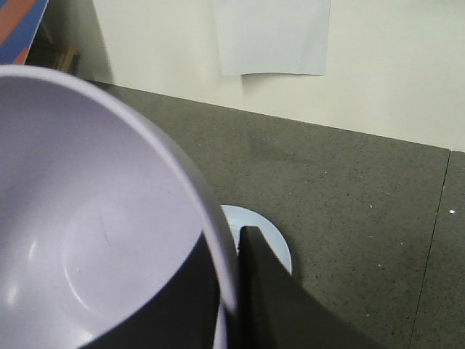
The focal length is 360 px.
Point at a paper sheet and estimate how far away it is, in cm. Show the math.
Location: (265, 35)
Opposite edges: (217, 37), (327, 37)
Apparent span = 327 − 217 = 110 px
Real span ≈ 20.3 cm
Distance from the camera = focal length × real span ÷ apparent span = 360 × 20.3 ÷ 110 = 66.4 cm
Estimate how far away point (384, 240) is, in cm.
52.3
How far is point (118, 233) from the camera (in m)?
0.153
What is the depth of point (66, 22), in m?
1.000
